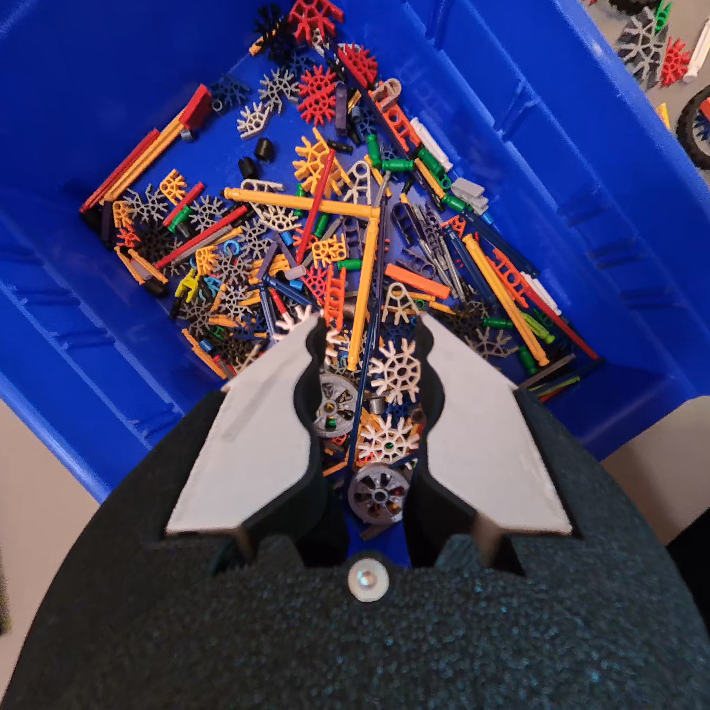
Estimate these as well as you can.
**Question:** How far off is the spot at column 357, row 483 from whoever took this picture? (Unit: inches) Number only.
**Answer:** 8.2

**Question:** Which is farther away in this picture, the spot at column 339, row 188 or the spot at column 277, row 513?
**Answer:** spot at column 339, row 188

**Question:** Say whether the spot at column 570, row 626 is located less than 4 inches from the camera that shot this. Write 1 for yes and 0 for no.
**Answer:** 1

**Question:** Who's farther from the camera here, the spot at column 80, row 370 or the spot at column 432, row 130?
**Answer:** spot at column 432, row 130

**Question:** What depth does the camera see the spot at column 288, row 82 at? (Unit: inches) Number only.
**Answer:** 7.7

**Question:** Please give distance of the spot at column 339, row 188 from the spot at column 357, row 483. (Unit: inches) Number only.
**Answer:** 6.6

